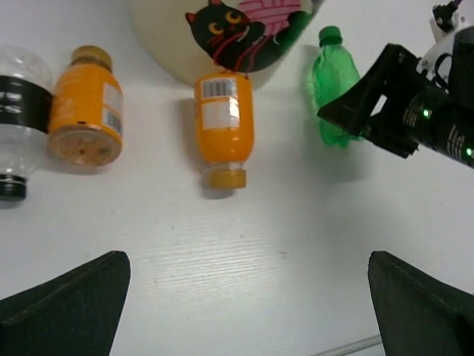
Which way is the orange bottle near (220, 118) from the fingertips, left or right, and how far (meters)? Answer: Left by 0.037 m.
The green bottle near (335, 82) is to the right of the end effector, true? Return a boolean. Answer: True
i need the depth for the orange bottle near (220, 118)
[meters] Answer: 0.400 m.
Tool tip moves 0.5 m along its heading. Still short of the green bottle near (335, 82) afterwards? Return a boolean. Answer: False
